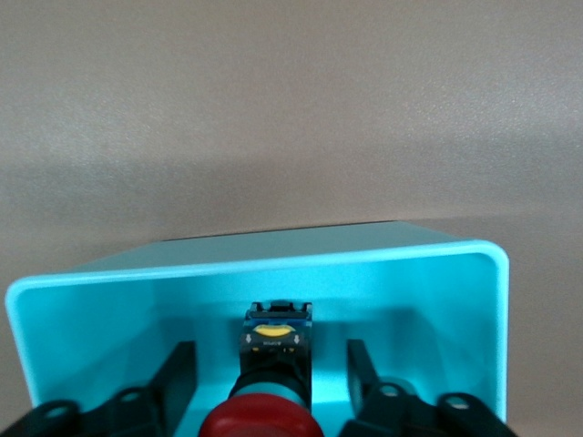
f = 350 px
Camera view: the cyan box seen at (410, 291) left or right of the gripper? Answer: Right.
my fingertips and the red button seen at (266, 421): how far apart? No need to be exact. Answer: 0.07 meters.
Please tell me if, in the camera image, the end effector must shift up or down to be aimed at the cyan box seen at (410, 291). Answer: Up.
